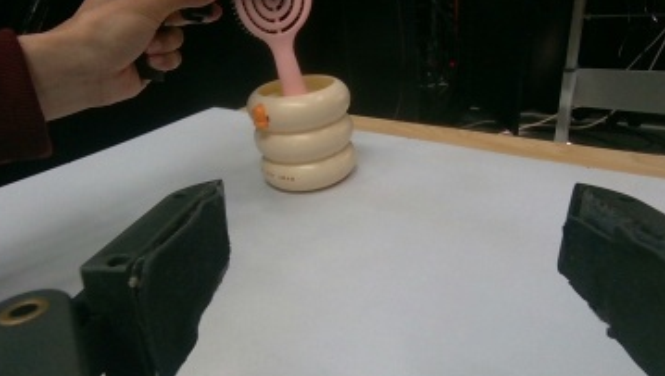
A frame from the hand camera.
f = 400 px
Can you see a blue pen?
no
What distance separates the cup from the camera, in inches?
14.9 inches
is there a brush here
yes
Note to self: check how much farther the surface at (401, 78) is from the camera than the surface at (514, 141). Use inches.
46.2 inches
camera to the surface at (276, 238) distance pls
Use inches.
13.7 inches
